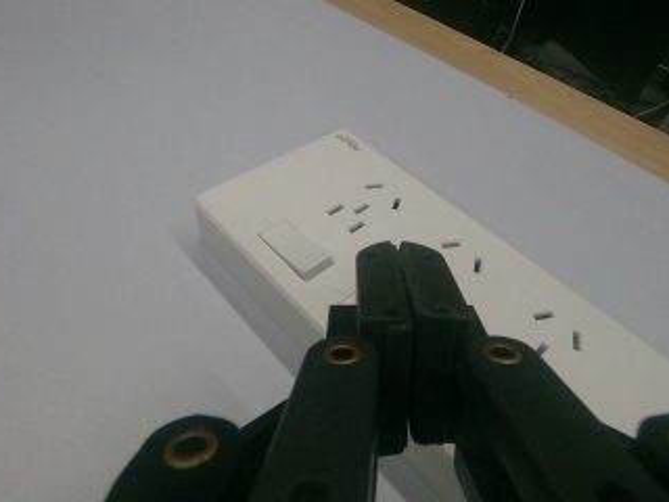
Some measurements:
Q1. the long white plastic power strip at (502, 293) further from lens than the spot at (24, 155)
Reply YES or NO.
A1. NO.

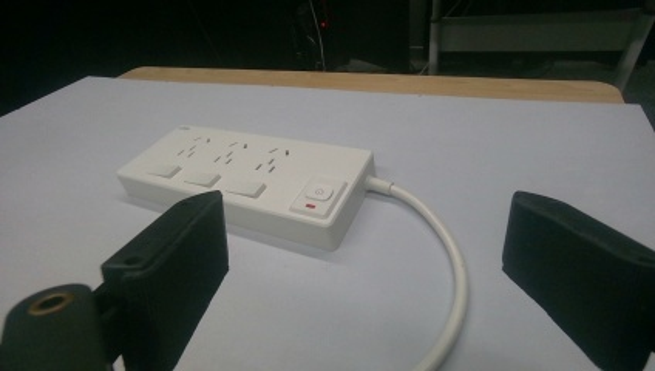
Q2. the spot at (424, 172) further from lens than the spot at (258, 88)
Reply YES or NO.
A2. NO.

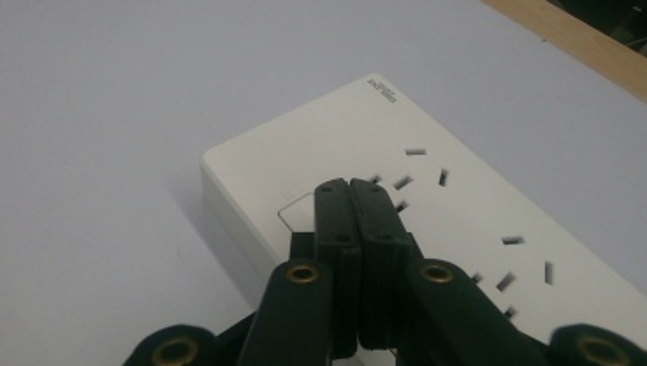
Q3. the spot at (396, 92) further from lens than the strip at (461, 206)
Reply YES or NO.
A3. YES.

